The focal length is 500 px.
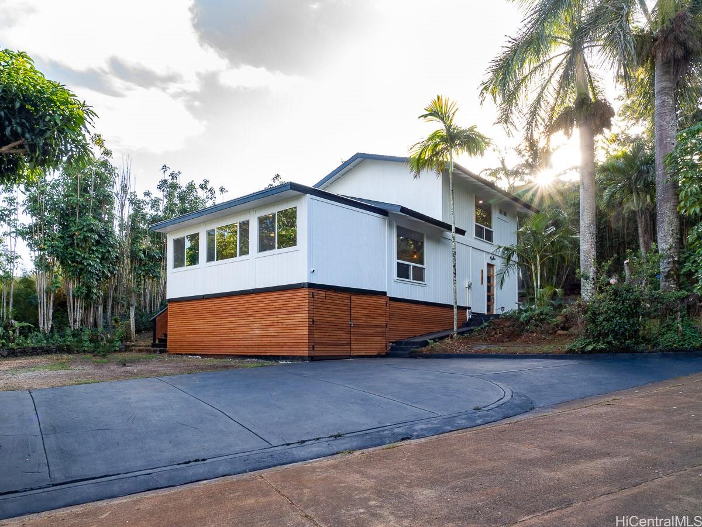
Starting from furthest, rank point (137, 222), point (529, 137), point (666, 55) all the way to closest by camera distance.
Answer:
point (137, 222) > point (529, 137) > point (666, 55)

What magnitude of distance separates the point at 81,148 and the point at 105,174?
48.1 feet

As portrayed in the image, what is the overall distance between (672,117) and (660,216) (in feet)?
8.89

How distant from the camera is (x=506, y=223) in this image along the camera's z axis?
888 inches

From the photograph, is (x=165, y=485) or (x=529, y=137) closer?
(x=165, y=485)

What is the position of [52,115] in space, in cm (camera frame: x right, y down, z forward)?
(-364, -181, 608)

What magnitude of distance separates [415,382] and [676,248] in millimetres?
8891

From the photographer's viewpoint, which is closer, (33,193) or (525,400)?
(525,400)

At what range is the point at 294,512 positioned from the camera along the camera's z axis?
3.61 m

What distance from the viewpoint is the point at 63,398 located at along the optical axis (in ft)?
24.0

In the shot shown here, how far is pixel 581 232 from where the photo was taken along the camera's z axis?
15.1 metres

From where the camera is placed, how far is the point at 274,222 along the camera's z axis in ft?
45.0

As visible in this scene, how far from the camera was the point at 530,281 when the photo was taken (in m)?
25.6

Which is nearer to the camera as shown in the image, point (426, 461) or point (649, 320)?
point (426, 461)

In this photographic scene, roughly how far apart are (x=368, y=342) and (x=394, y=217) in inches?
155

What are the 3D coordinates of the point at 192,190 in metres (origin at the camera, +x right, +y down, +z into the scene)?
(-8.14, -3.76, 25.58)

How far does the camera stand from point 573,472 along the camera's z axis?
13.2ft

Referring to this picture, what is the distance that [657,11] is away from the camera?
1301cm

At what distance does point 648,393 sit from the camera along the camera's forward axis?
23.5 ft

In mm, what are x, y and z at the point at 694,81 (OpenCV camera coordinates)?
(9677, -5139, 14008)

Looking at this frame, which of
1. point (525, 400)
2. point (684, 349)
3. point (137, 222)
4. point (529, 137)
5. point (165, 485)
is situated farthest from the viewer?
point (137, 222)

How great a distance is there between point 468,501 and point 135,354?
49.8 feet

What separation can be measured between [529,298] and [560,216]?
17.1 ft
